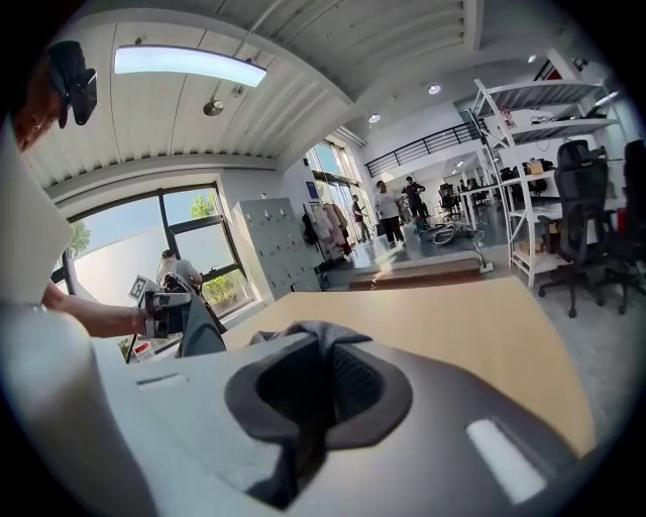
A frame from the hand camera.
Is the surface at [242, 184] farther from the camera than the surface at [393, 138], or is it the other way around?

The surface at [393, 138]

I'd like to know which is nearer the camera: the surface at [315, 161] or the surface at [211, 303].

The surface at [211, 303]

Which lies at the greater depth: the surface at [420, 131] or the surface at [196, 190]?

The surface at [420, 131]

Tell me the distance from the viewpoint to the surface at [332, 185]. In m, please.

4.91 metres

